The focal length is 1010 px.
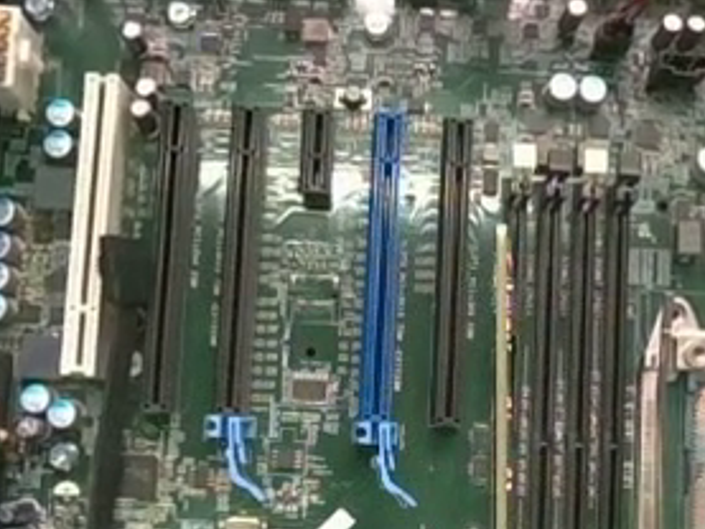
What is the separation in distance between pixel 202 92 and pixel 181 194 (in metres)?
0.033

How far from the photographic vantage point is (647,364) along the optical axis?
0.286 meters

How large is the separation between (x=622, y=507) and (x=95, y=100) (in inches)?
7.44

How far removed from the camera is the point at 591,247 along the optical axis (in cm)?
29.3

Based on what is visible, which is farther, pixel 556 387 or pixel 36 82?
pixel 36 82

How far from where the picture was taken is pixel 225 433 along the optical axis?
0.277 metres

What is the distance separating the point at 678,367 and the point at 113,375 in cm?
16.0

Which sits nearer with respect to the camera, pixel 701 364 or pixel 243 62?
pixel 701 364

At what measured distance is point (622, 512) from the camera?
0.279 m

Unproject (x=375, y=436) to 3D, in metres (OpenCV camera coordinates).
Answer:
(0.007, 0.048, 0.277)

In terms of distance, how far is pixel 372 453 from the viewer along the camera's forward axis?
11.27 inches

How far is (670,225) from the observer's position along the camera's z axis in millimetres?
295

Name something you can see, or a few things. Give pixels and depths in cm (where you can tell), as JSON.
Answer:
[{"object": "ram", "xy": [502, 390]}, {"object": "green motherboard", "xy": [306, 390], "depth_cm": 29.0}]

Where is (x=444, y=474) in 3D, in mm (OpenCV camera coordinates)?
(27, 61, 285)

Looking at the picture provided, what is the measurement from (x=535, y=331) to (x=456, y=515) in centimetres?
5.8

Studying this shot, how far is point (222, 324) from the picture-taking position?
0.293 meters

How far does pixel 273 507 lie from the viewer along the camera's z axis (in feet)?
0.935
